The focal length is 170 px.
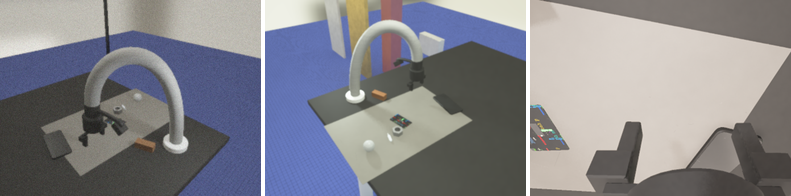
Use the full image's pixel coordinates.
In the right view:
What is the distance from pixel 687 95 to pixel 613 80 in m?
0.080

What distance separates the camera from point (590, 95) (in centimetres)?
18.6

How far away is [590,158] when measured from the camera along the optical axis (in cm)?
26.5

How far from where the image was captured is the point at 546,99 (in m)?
0.191

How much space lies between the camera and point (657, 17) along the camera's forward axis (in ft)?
0.440

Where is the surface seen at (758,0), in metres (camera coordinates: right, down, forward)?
(0.077, -0.076, 0.123)

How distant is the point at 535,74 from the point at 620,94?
0.270 ft

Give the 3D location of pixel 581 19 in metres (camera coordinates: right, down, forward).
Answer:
(-0.064, -0.064, 0.137)

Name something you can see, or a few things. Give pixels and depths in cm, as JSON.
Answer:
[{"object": "phone", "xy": [717, 152], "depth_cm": 23.5}, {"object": "card", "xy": [533, 126], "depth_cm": 21.9}]

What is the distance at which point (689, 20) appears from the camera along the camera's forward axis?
0.135 metres

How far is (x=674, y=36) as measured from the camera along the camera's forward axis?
0.142 metres

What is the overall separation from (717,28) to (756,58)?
50mm

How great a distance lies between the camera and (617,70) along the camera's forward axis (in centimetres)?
16.5

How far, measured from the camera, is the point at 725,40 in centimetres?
14.3

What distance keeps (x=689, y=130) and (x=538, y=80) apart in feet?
0.587
